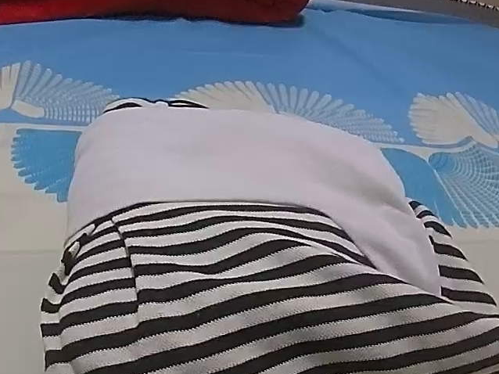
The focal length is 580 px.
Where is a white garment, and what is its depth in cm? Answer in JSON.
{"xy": [138, 154], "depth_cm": 38.6}
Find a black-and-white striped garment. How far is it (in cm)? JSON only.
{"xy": [174, 306], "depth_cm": 28.2}
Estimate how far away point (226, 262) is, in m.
0.31
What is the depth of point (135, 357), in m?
0.27
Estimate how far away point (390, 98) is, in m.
0.72
